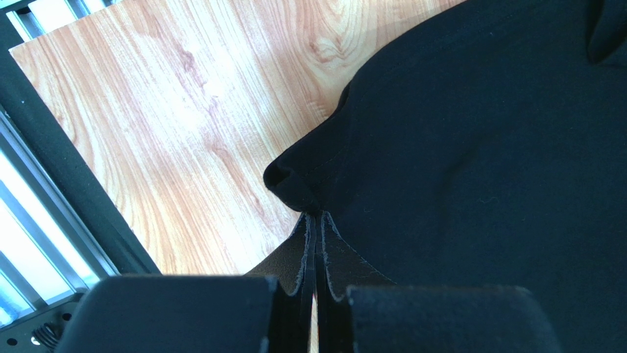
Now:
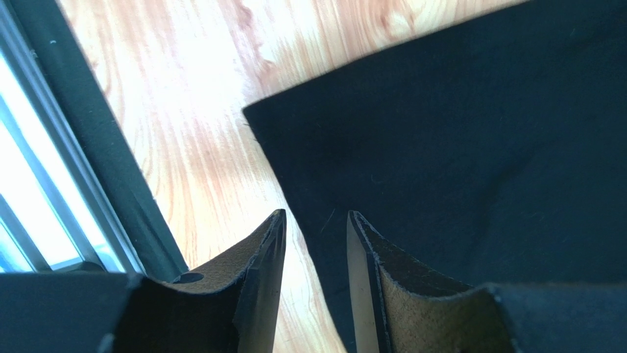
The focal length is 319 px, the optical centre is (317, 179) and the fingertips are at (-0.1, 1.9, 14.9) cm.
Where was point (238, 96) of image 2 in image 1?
[191, 129]
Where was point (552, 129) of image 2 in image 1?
[491, 121]
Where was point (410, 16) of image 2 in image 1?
[336, 39]
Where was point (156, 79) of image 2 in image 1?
[117, 124]
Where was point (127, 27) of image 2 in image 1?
[84, 83]
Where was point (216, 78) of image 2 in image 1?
[170, 116]
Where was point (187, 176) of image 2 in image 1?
[157, 205]
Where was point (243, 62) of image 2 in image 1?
[192, 99]
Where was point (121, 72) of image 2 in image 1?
[85, 122]
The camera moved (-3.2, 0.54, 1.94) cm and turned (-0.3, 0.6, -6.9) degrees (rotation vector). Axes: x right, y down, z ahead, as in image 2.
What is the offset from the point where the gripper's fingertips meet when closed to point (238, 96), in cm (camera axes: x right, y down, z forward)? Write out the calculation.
Match in image 1: (191, 129)
Lens distortion: small
Corrected for the turn = (191, 129) rotated by (0.3, -0.6, 6.9) degrees = (194, 112)
Disparity in x = 194 − 238 = -44 px
Pixels from centre = 194 − 317 = -123 px
Depth = (focal length × move right − pixels from centre × move ahead) / disparity = (319 × (-3.2) − (-123) × 1.94) / (-44) = (-1020.8 − (-238.62)) / (-44) = -782.18 / (-44) = 17.8 cm
Right of the camera = (x − centre x) × depth / focal length = (238 − 317) × 17.8 / 319 = -4.4 cm
Down from the camera = (y − centre y) × depth / focal length = (96 − 179) × 17.8 / 319 = -4.6 cm
Offset = (right, down, depth) − fingertips = (-4.4, -4.6, 17.8) − (-0.1, 1.9, 14.9) = (-4.3, -6.5, 2.9) cm
Would the fingertips close on that exact spot? no
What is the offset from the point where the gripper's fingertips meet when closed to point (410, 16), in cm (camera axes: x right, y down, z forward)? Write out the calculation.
Match in image 1: (336, 39)
Lens distortion: small
Corrected for the turn = (336, 39) rotated by (0.3, -0.6, 6.9) degrees = (349, 40)
Disparity in x = 349 − 410 = -61 px
Pixels from centre = 349 − 317 = 32 px
Depth = (focal length × move right − pixels from centre × move ahead) / disparity = (319 × (-3.2) − 32 × 1.94) / (-61) = (-1020.8 − 62.08) / (-61) = -1082.88 / (-61) = 17.8 cm
Right of the camera = (x − centre x) × depth / focal length = (410 − 317) × 17.8 / 319 = 5.2 cm
Down from the camera = (y − centre y) × depth / focal length = (16 − 179) × 17.8 / 319 = -9.1 cm
Offset = (right, down, depth) − fingertips = (5.2, -9.1, 17.8) − (-0.1, 1.9, 14.9) = (5.3, -11.0, 2.9) cm
Would the fingertips close on that exact spot? no
